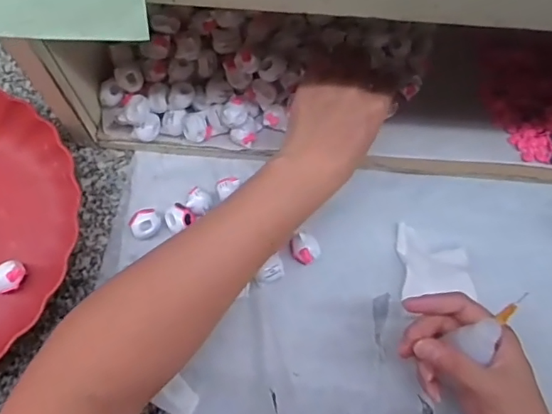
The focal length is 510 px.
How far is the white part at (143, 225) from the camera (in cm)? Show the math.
Endpoints: (128, 223), (162, 223)
Real size ≈ 2.8 cm
Apparent size = 162 - 128 = 34 px
Distance = focal length * real size / apparent size = 510 * 2.8 / 34 = 42.0 cm
